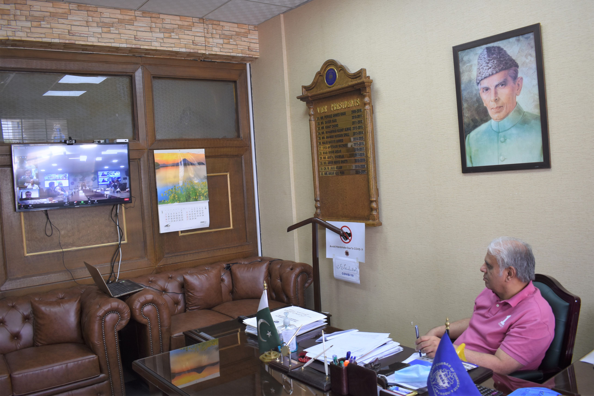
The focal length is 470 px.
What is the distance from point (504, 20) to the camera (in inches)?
107

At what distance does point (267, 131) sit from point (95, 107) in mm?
1586

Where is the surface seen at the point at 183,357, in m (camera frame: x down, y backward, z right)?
(0.78, -2.29, -0.56)

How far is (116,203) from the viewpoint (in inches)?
157

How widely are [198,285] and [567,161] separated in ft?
9.74

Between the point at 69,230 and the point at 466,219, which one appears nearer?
the point at 466,219

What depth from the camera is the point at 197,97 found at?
4621 mm

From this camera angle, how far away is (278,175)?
4594 millimetres

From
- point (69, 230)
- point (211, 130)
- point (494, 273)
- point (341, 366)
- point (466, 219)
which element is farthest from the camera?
point (211, 130)

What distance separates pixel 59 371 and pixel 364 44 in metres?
3.16

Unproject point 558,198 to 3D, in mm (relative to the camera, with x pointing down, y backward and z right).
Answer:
(1, -2564, 1435)

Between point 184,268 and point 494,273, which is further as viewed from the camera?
point 184,268

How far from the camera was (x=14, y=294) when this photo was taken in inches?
145

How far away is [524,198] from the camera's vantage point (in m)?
2.71

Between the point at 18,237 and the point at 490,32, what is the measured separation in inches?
147

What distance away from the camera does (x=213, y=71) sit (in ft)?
15.2

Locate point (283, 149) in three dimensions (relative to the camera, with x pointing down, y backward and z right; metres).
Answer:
(-0.46, -4.47, -0.13)

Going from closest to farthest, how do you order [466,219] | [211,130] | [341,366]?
[341,366] → [466,219] → [211,130]

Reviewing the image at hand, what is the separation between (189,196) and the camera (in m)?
4.42

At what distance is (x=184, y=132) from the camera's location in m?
4.53

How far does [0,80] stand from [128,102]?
0.98 metres

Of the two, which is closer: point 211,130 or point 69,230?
point 69,230

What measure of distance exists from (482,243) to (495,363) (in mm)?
1117
